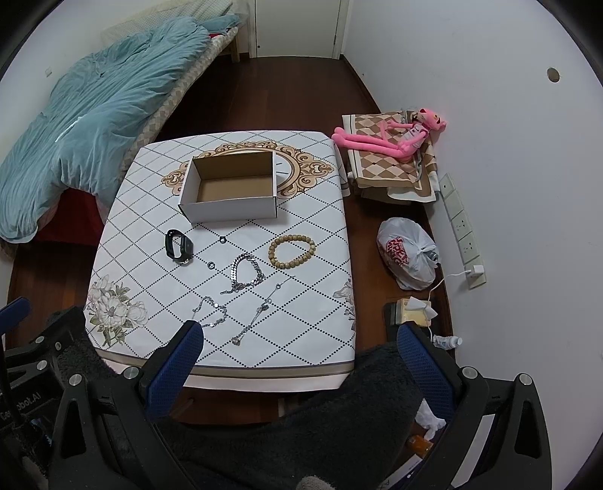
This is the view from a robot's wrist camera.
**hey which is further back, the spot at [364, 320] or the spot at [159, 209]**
It would be the spot at [364, 320].

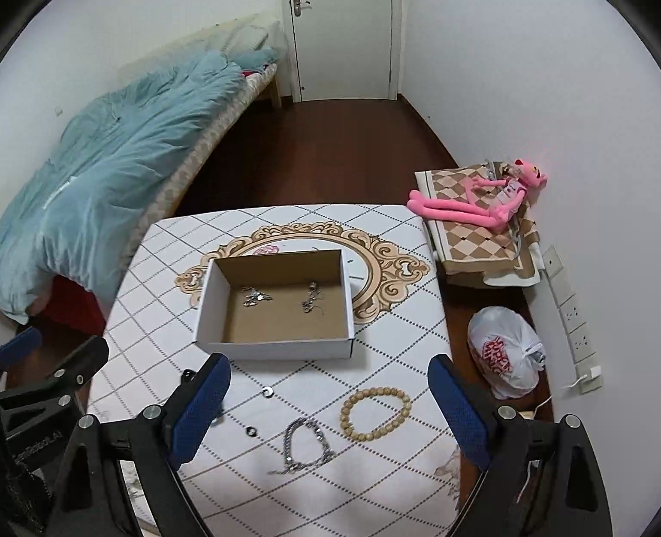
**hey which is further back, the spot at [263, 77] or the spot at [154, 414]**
It would be the spot at [263, 77].

